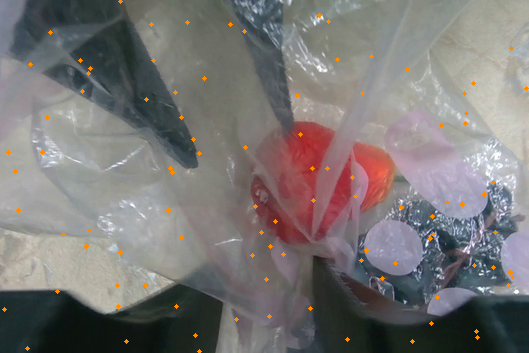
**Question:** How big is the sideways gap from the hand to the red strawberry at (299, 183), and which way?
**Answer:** Right 1.4 cm.

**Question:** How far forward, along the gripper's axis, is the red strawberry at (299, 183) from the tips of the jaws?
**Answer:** 2.5 cm.

